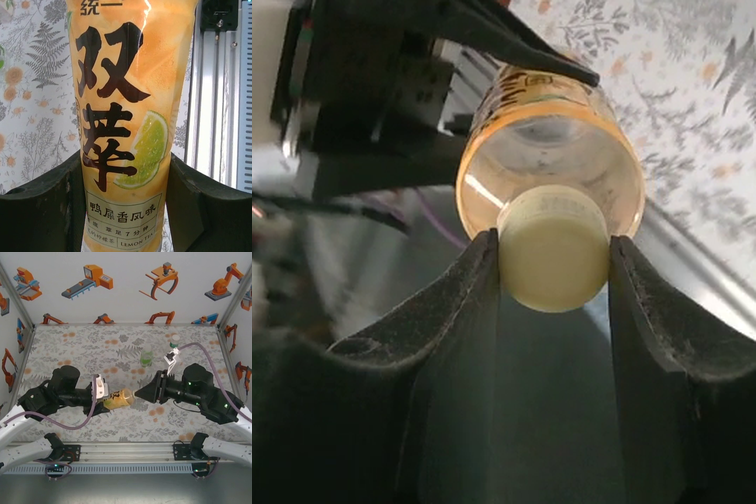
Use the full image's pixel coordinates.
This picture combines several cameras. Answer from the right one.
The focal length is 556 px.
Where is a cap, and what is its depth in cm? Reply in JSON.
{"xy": [553, 248], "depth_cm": 12.7}
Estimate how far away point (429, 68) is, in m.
0.280
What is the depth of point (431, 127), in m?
0.300
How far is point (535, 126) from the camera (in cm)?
17.3
